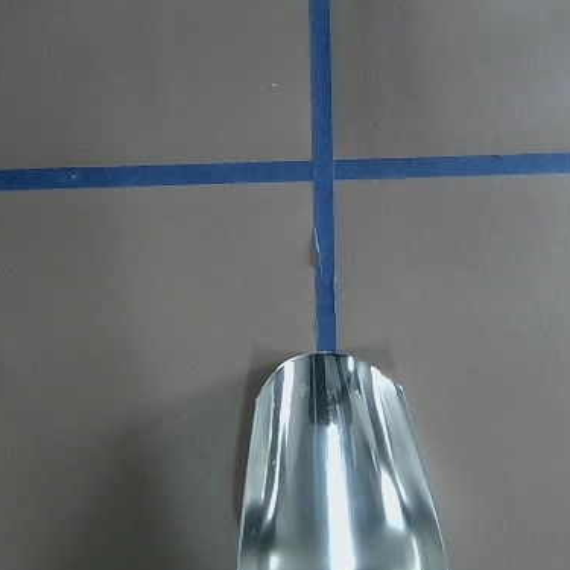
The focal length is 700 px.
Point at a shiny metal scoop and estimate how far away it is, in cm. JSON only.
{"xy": [339, 526], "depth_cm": 32.9}
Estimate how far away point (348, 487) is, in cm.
33.0
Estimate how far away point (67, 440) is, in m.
0.342
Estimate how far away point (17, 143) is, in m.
0.330
